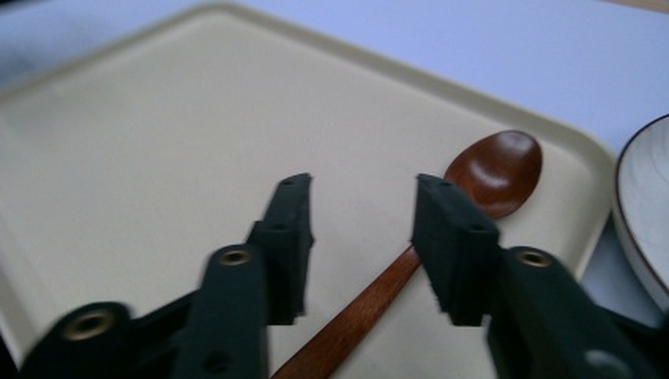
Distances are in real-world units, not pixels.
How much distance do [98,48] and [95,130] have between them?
13.4 centimetres

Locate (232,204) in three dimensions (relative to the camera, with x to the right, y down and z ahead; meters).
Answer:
(-0.056, 0.008, 0.193)

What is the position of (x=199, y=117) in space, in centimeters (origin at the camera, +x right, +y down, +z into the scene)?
(-9.6, -5.2, 24.5)

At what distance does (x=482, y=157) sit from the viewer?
0.576ft

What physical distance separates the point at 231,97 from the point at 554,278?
0.797 ft

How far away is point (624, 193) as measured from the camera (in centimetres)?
14.7

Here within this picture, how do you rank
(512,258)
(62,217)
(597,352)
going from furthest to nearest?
(62,217) > (512,258) > (597,352)

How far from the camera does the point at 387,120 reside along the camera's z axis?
228 mm

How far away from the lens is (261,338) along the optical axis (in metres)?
0.051

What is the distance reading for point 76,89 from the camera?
27.7 centimetres

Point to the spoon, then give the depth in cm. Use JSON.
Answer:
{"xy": [497, 169], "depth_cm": 17.0}

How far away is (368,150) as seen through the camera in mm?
212

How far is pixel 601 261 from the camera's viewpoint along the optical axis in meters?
0.158

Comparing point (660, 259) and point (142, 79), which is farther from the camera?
point (142, 79)

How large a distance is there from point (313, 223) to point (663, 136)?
0.602 ft

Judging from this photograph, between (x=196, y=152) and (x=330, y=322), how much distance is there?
14.2 cm

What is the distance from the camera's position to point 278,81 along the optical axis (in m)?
0.266

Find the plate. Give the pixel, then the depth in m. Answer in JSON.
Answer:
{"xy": [642, 206], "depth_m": 0.160}

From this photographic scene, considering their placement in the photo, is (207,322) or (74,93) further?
(74,93)

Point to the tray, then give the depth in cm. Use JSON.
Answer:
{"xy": [158, 119], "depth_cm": 24.7}
